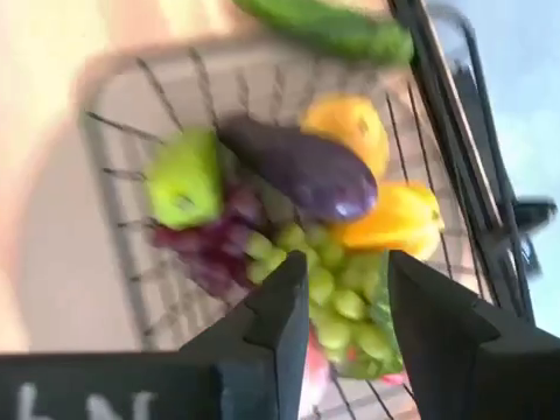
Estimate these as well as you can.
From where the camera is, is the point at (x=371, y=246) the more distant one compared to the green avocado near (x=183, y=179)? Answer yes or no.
yes
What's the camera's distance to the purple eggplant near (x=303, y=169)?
215 millimeters
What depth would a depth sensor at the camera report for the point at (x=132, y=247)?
314 millimeters
